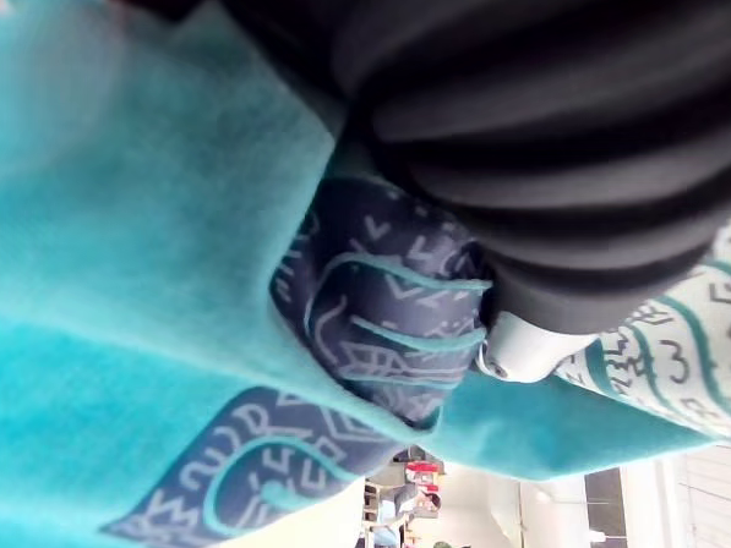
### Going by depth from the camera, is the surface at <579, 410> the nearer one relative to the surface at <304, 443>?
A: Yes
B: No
B

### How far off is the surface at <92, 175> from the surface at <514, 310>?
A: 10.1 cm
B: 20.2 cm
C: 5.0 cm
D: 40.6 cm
A

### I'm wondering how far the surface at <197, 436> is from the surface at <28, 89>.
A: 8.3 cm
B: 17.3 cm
A

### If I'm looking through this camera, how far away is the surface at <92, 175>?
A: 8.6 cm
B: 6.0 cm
A

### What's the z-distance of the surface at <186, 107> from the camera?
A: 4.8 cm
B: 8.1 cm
B

